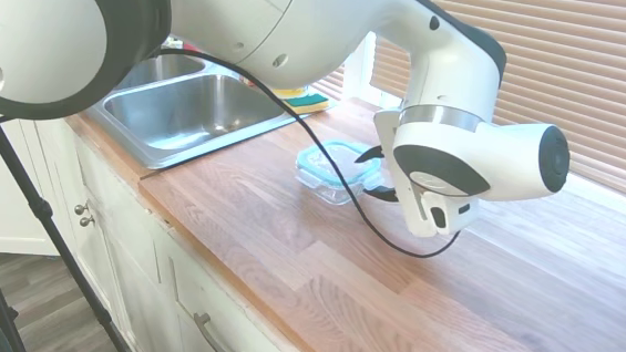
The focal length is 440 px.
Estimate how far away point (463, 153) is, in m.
0.431
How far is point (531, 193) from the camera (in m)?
0.446
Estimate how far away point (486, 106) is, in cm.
45.2
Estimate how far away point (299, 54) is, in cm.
30.3
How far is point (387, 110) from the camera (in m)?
0.631
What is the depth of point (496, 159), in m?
0.432
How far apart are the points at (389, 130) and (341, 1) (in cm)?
35.6
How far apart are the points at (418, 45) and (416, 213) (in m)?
0.271
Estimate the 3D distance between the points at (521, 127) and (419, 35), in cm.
14.0
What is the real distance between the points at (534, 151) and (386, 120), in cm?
23.5
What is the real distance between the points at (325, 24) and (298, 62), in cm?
3.1
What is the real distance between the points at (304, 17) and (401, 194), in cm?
42.6
